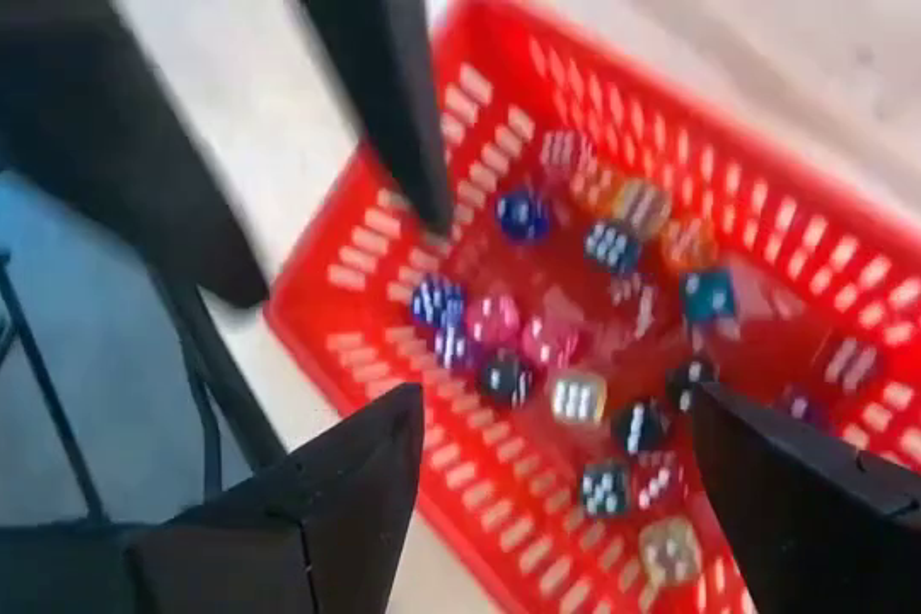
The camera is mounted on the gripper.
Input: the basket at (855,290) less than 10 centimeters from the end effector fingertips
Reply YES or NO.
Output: YES.
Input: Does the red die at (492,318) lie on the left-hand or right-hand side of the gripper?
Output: left
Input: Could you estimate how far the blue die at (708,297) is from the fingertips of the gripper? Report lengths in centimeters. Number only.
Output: 6.7
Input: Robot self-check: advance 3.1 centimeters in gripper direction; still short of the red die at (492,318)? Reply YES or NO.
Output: YES.
